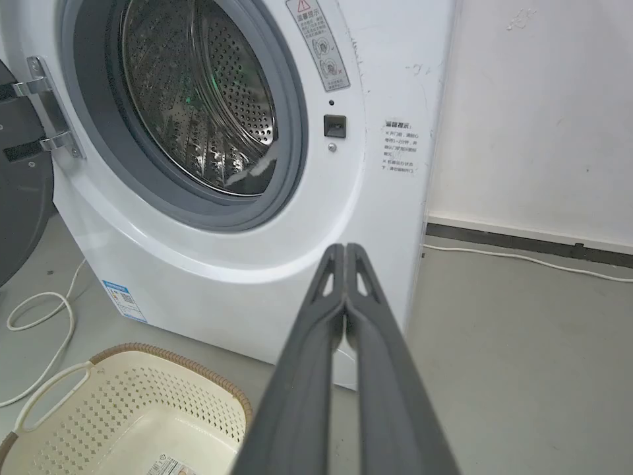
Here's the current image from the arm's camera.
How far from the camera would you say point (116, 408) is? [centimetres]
54.8 cm
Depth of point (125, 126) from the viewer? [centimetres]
48.9 cm
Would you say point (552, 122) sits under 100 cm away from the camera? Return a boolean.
True
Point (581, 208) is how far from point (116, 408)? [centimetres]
104.9 cm
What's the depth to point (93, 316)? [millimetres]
786 mm
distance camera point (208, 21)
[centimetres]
37.8 cm
